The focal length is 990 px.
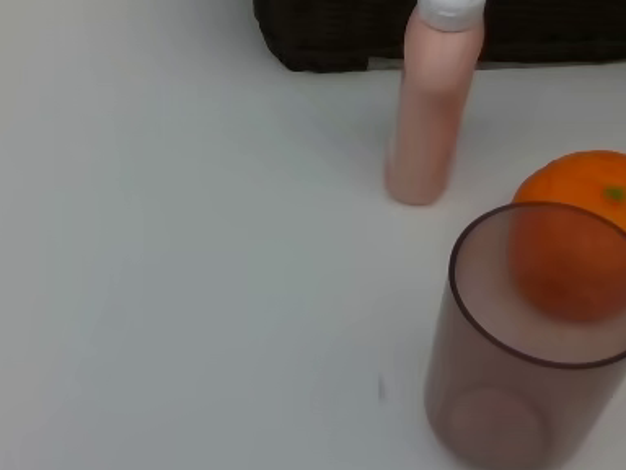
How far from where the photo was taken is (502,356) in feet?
1.06

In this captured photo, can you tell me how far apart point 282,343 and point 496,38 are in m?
0.21

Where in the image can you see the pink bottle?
[437, 90]

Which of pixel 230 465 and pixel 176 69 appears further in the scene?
pixel 176 69

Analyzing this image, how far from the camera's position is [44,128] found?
509 millimetres

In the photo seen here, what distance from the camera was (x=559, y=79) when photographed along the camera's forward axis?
1.811 feet

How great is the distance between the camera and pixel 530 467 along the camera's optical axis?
38.7 centimetres

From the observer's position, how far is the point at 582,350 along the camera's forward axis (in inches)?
14.75

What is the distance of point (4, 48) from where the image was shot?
543 mm

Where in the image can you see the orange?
(613, 211)

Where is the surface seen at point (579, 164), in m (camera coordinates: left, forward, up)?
(-0.114, 0.439, 0.030)

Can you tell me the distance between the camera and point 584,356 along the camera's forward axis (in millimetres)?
373

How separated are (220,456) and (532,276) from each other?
0.472ft

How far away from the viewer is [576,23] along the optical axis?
0.53 meters

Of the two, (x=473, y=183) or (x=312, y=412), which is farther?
(x=473, y=183)

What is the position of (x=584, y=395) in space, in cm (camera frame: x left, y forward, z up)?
(-9.0, 33.8, -5.4)

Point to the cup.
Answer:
(535, 350)

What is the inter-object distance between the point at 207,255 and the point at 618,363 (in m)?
0.21

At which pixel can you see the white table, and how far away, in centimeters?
(51, 283), 45.1 centimeters

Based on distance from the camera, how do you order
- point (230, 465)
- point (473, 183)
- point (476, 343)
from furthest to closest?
point (473, 183), point (230, 465), point (476, 343)

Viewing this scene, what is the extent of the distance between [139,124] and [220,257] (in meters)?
0.10
